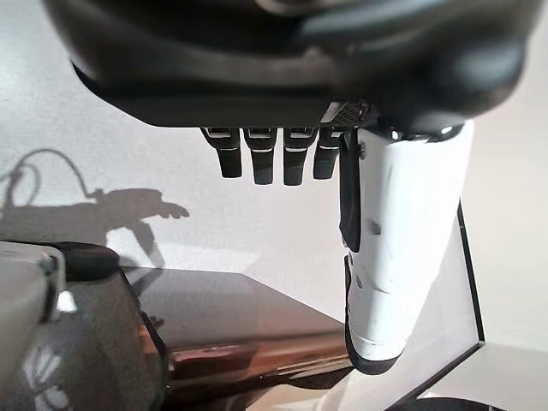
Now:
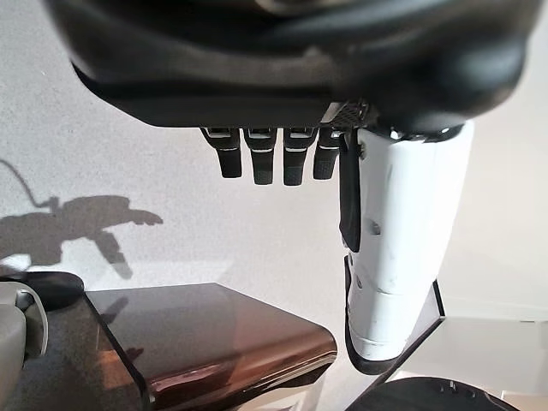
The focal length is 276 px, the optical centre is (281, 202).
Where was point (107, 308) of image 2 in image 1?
[138, 283]
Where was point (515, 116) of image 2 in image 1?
out of view
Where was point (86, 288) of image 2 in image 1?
[121, 263]
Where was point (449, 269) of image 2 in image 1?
[492, 290]
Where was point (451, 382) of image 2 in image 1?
[490, 407]
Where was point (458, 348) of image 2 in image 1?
[496, 377]
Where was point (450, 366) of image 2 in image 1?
[486, 396]
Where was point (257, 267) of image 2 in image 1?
[284, 263]
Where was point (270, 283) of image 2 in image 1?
[296, 281]
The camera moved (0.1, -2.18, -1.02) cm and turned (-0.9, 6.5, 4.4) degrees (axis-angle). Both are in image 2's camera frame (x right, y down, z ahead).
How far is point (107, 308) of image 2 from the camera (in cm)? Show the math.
In image 1: (138, 283)
Lens distortion: small
With the camera's turn undone = (138, 283) rotated by (0.9, -6.5, -4.4) degrees = (104, 296)
Parallax in y = 296 - 308 = -12 px
Pixels from centre = 296 - 202 = 94 px
Depth = (focal length × move down - pixels from centre × move ahead) / parallax = (276 × (-2.18) - 94 × (-1.02)) / (-12) = (-601.68 - (-95.88)) / (-12) = -505.8 / (-12) = 42.1 cm
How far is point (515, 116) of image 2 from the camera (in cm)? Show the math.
In image 1: out of view, so can't triangulate
Depth by eye ≈ 119.4 cm
